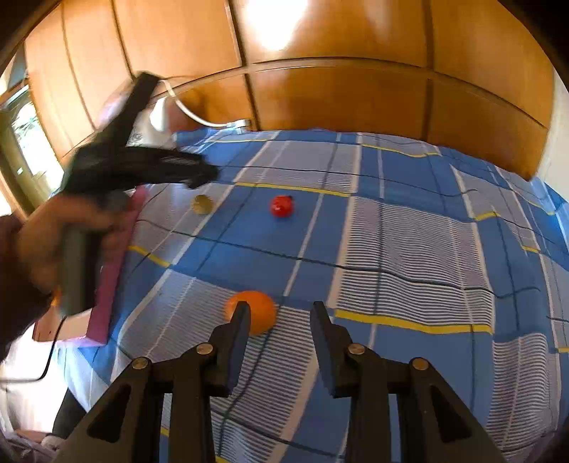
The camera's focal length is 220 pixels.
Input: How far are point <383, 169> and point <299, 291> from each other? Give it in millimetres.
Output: Best guess: 232 millimetres.
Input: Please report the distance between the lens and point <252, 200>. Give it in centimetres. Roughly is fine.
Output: The depth is 28 centimetres.
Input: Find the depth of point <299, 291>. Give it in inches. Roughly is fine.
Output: About 7 inches.
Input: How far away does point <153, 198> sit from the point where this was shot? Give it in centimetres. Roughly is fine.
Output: Looks like 32 centimetres.
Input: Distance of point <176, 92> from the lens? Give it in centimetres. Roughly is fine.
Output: Approximately 43 centimetres.
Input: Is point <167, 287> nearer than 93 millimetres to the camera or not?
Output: Nope
